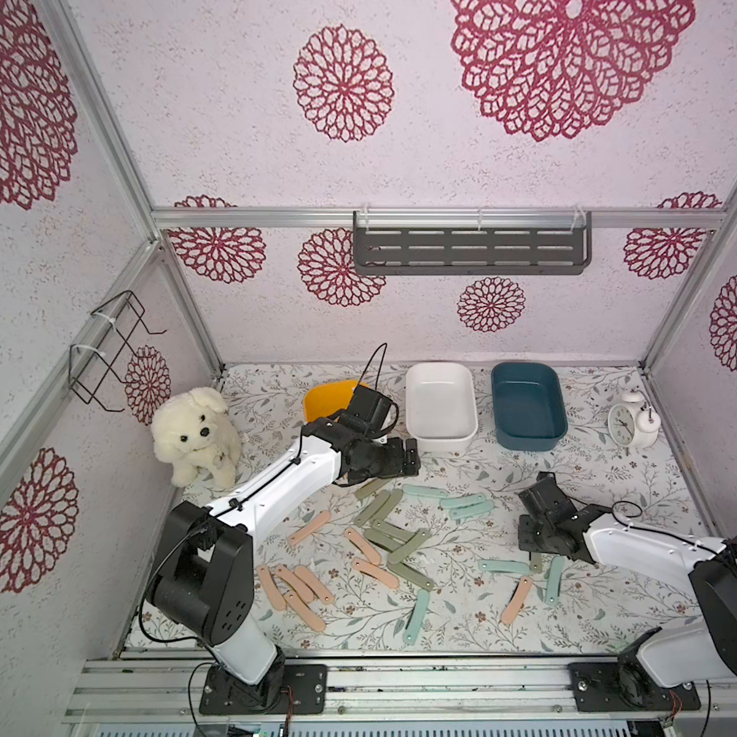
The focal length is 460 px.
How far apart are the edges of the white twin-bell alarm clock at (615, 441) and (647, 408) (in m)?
0.111
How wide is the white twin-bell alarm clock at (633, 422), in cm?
11.7
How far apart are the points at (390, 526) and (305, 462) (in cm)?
40.9
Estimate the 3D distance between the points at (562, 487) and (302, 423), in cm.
62.4
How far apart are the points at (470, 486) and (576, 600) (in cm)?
29.9
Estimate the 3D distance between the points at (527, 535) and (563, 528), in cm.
17.2
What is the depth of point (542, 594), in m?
0.860
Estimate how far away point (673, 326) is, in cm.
115.3
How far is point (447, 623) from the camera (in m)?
0.826
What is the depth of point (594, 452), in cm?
106.4
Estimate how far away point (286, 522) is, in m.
0.951
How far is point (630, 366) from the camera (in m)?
1.248
